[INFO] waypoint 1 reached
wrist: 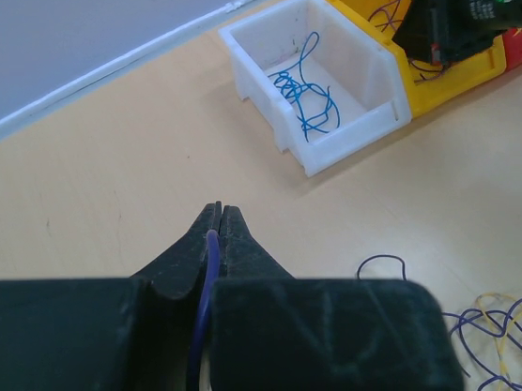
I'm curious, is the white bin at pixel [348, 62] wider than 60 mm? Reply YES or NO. YES.
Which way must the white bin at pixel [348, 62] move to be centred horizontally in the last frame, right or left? Left.
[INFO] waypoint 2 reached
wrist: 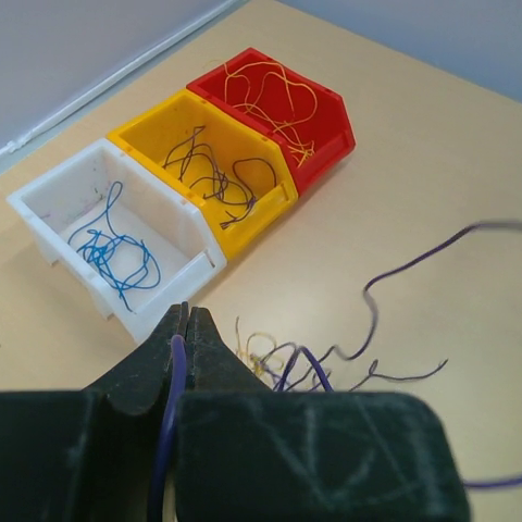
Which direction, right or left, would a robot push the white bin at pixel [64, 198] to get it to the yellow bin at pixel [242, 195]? Right.
